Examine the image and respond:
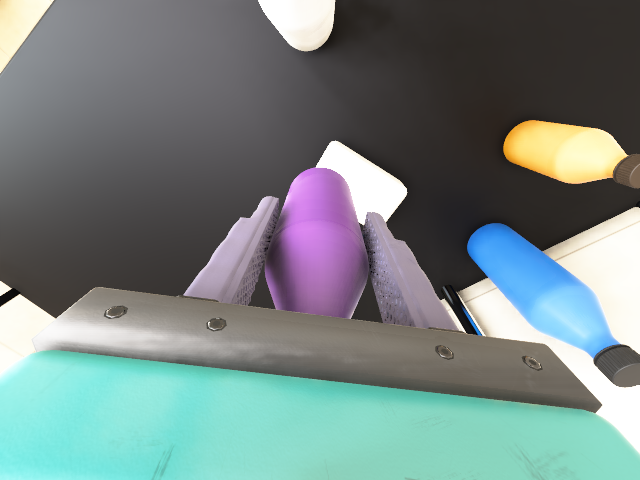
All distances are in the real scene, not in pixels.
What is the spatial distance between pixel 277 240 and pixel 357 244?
1.78 inches

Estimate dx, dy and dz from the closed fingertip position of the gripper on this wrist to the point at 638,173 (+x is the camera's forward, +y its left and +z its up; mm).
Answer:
(46, -283, 45)

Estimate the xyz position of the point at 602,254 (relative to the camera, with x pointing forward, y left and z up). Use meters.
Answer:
(0.428, -0.425, -0.022)

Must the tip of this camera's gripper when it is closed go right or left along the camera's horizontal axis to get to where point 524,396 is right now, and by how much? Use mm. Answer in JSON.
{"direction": "right", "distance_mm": 46}

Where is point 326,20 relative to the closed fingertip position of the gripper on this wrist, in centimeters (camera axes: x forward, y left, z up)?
(5.3, -0.5, 18.7)

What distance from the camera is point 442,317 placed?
104mm

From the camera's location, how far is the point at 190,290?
96 millimetres

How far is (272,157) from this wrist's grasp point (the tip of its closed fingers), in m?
0.260

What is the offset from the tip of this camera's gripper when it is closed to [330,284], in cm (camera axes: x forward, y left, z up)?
(-7.5, -0.4, -3.5)

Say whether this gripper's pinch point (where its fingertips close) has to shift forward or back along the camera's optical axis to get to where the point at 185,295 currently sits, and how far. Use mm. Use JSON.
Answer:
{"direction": "back", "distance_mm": 114}

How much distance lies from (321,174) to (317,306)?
0.507 feet

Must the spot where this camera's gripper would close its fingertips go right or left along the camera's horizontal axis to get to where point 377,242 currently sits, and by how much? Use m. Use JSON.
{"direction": "right", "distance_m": 0.032}

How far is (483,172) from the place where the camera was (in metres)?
0.434

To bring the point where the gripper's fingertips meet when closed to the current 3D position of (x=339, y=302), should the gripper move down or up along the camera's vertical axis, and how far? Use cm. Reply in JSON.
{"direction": "down", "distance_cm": 4.3}

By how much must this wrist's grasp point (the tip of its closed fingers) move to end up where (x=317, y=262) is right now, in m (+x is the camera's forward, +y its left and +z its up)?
(-0.068, 0.002, -0.026)

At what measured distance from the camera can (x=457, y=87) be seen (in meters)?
0.383

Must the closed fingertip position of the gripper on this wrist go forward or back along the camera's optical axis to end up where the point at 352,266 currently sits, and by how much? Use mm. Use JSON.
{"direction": "back", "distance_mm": 59}

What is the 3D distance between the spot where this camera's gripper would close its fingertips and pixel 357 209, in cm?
21.5

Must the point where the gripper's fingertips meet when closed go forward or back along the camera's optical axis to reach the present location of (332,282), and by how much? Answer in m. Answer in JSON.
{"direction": "back", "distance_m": 0.074}

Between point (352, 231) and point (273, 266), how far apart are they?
1.96 inches
